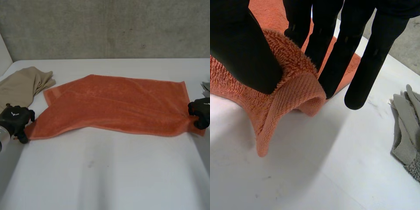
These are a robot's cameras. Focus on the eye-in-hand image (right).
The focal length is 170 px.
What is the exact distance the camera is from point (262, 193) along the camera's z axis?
0.11 meters

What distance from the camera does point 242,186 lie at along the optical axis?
0.346ft

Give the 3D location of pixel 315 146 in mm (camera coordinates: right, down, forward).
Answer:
(0, 37, 155)

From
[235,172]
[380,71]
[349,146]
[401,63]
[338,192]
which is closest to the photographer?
[235,172]

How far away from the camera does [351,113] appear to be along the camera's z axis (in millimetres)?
219

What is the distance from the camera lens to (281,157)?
132 mm

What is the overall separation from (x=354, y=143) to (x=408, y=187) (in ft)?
0.22

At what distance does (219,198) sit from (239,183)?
14 mm

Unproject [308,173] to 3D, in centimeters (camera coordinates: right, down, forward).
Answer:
(-0.5, 5.3, 13.4)

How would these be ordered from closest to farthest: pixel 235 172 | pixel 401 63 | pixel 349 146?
pixel 235 172
pixel 349 146
pixel 401 63

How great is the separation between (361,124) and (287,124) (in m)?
0.10

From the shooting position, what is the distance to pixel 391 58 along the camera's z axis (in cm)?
55.5

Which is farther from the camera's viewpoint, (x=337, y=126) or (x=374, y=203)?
(x=337, y=126)

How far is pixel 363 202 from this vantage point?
142mm

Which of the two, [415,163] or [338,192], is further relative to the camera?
[415,163]

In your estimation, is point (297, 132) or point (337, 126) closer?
point (297, 132)

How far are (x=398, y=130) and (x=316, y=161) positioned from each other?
147 mm

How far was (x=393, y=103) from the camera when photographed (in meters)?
0.29

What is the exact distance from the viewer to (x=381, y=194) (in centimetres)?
15.7

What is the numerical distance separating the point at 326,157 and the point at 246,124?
74 millimetres

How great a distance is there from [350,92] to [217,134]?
0.329 ft

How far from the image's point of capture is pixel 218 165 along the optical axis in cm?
10.6

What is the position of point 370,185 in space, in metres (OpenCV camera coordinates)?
(0.049, 0.071, 0.157)
